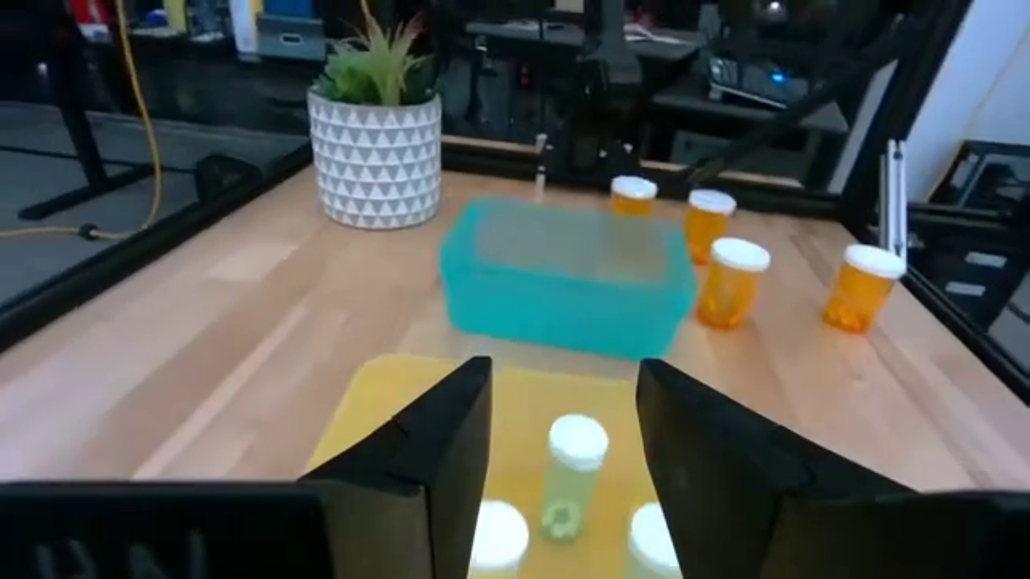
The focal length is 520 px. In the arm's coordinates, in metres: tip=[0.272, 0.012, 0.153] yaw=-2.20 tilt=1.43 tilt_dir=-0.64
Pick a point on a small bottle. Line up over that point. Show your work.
Small bottle: pixel (576, 439)
Where the gripper would land: below the picture
Offset right in the picture ≈ 0.027 m
Offset up in the picture ≈ 0.090 m
Picture right, in the arm's axes = (cos(yaw), sin(yaw)) = (cos(-2.20), sin(-2.20)) = (-0.589, -0.808)
Picture up, in the arm's axes = (-sin(yaw), cos(yaw)) = (0.808, -0.589)
Move = offset right × picture right + offset up × picture up = 0.027 × (-0.589, -0.808) + 0.090 × (0.808, -0.589) = (0.057, -0.075) m
Target = tip + move = (0.272, 0.012) + (0.057, -0.075) = (0.329, -0.063) m
Length of the move = √(0.057² + (-0.075)²) = 0.094 m
Already lined up (within 0.02 m)? 0.094 ≥ 0.02, so no
